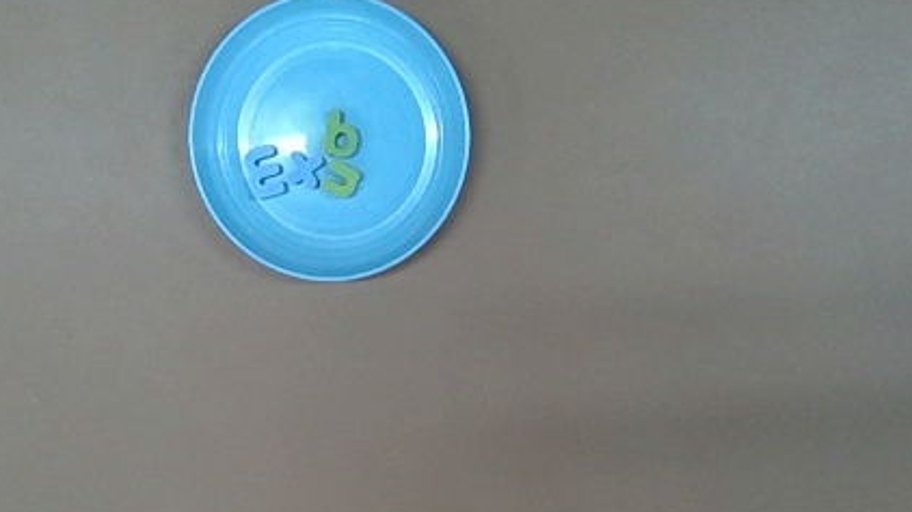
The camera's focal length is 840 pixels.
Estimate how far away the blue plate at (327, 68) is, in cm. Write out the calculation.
Actual size ≈ 20.0 cm
Edge pixels: (189, 137), (470, 137)
Apparent size = 470 − 189 = 281 px
Distance = focal length × actual size ÷ apparent size = 840 × 20.0 ÷ 281 = 59.8 cm
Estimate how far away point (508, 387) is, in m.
0.65
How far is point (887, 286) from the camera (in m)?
0.63
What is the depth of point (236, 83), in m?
0.60
